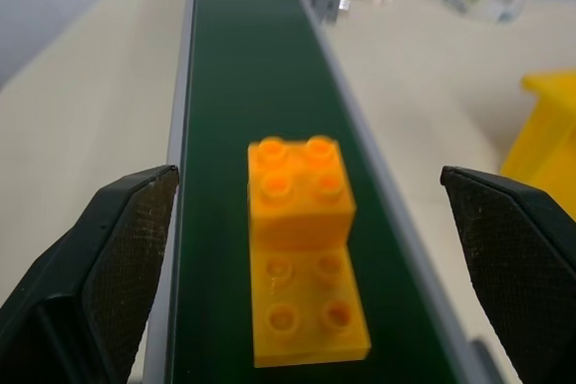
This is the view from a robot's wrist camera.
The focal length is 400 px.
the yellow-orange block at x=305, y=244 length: 6.2 cm
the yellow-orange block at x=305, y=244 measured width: 2.9 cm
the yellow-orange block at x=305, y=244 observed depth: 11.5 cm
